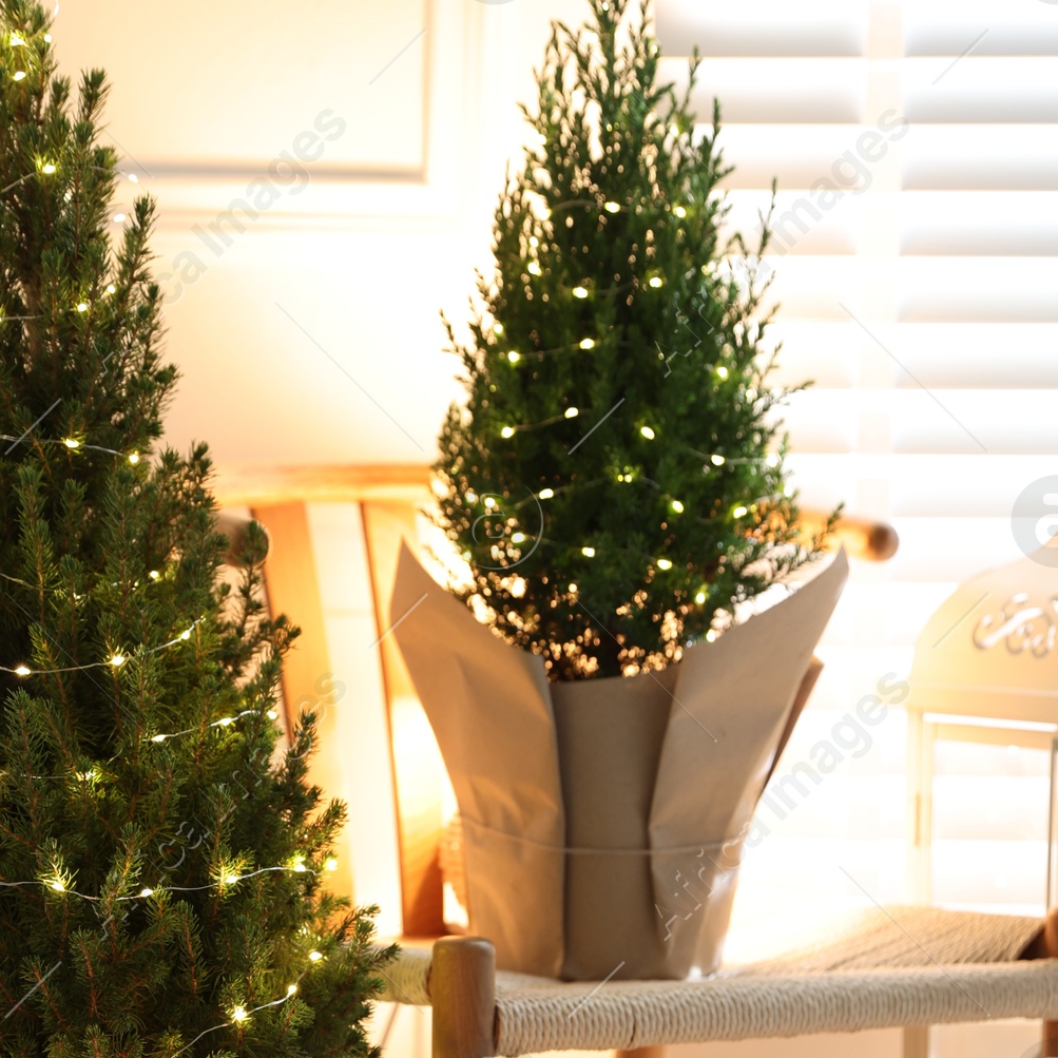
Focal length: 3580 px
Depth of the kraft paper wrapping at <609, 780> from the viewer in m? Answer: It's 2.03 m away.
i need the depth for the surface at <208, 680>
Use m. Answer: The surface at <208, 680> sits about 1.86 m away.
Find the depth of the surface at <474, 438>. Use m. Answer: About 2.09 m from the camera.
